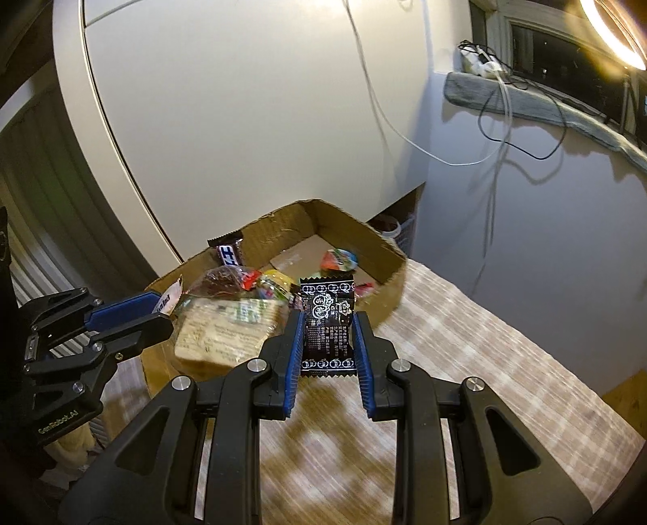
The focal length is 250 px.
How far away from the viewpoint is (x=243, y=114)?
0.274 m

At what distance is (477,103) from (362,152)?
0.986 ft

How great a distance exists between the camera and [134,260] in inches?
14.55

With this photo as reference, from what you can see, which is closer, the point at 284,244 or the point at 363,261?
the point at 363,261

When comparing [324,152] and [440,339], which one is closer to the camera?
[440,339]

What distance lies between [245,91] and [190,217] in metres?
0.184

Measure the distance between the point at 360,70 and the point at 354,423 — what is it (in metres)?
0.488

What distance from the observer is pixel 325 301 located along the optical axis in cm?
12.4

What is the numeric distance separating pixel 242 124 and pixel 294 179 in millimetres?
129

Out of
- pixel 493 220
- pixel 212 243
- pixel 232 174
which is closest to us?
pixel 212 243

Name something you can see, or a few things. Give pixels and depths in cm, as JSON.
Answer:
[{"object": "flat black packet", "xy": [329, 323], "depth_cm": 11.9}]

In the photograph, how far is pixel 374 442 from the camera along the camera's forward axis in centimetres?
16.1

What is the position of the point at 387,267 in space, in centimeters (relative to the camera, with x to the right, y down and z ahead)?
(6.4, 1.2, 24.7)

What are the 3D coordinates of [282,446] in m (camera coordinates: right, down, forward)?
(-0.036, 0.164, 0.166)

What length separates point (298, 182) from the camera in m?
0.391

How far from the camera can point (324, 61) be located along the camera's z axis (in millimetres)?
294

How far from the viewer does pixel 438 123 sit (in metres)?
0.516

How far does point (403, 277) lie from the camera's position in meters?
0.221
